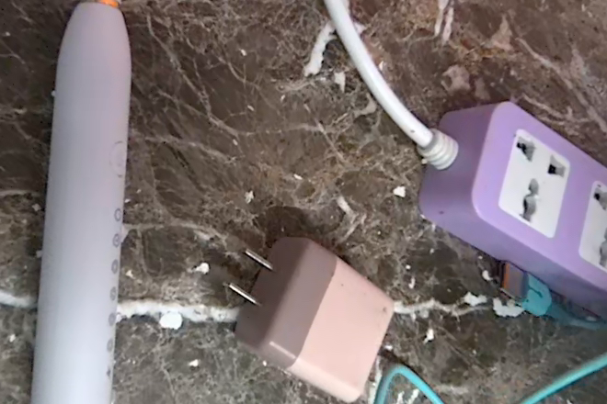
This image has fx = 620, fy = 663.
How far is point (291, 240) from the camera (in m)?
0.228
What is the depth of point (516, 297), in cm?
28.9
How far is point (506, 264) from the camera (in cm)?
28.4
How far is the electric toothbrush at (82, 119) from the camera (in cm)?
19.5
